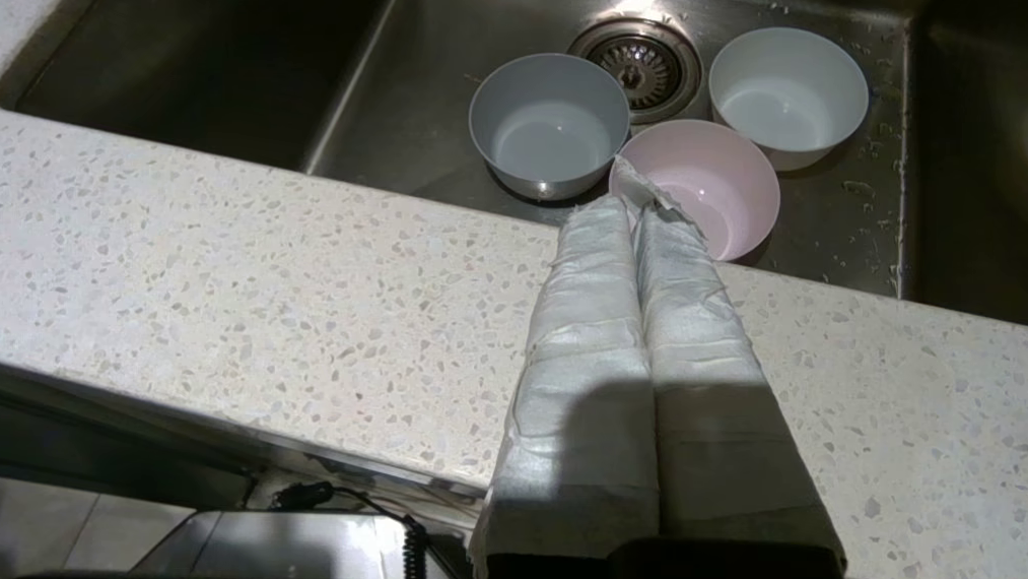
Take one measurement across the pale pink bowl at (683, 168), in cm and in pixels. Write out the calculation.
Real size: about 12.1 cm
Opposite edges: (633, 136), (773, 227)
Size in pixels = sqrt((773 - 633)^2 + (227 - 136)^2) = 167 px
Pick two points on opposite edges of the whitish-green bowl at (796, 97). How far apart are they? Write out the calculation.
Real size: about 12.0 cm
Opposite edges: (732, 39), (844, 140)
Size in pixels = sqrt((844 - 732)^2 + (140 - 39)^2) = 151 px
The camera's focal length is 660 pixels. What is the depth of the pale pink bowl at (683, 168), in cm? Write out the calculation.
Distance from the camera = focal length * real size / size in pixels = 660 * 12.1 / 167 = 47.8 cm
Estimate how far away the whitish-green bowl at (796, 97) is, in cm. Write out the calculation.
Distance from the camera = focal length * real size / size in pixels = 660 * 12.0 / 151 = 52.5 cm
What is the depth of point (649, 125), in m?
0.53
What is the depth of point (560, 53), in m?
0.56
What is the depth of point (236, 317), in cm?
22.9
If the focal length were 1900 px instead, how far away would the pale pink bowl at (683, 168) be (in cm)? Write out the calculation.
Distance from the camera = focal length * real size / size in pixels = 1900 * 12.1 / 167 = 137.7 cm
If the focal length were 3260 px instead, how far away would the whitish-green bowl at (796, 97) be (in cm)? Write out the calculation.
Distance from the camera = focal length * real size / size in pixels = 3260 * 12.0 / 151 = 259.1 cm
